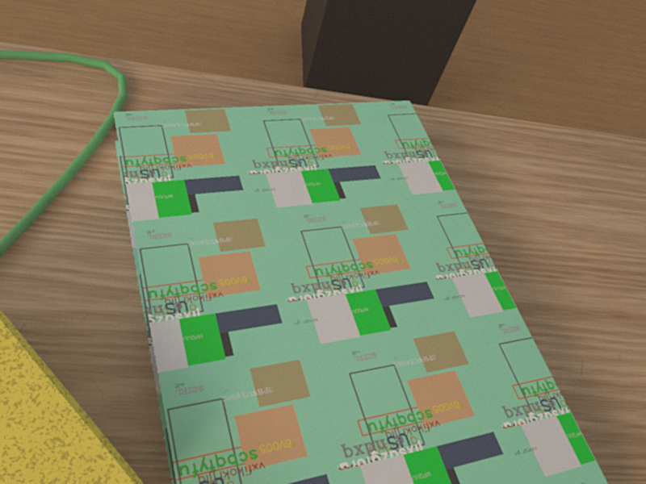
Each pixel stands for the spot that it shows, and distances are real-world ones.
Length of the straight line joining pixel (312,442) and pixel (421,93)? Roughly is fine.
151cm.

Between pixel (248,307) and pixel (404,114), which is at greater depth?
Pixel (404,114).

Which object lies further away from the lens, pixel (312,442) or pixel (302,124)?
Pixel (302,124).

